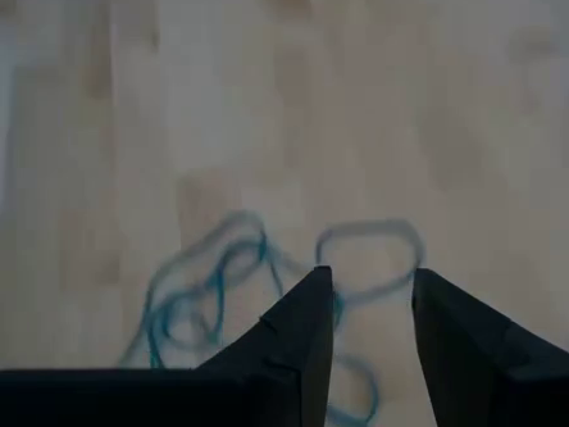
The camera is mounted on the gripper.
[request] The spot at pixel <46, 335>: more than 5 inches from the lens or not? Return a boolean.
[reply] true
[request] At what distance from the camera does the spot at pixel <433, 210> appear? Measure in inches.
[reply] 10.3 inches
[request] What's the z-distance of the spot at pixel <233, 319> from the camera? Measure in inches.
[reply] 10.2 inches
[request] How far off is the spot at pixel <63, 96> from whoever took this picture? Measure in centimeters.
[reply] 35.4 centimeters
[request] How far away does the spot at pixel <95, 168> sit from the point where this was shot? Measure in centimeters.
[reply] 32.1 centimeters
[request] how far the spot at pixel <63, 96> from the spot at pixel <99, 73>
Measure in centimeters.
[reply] 3.4 centimeters
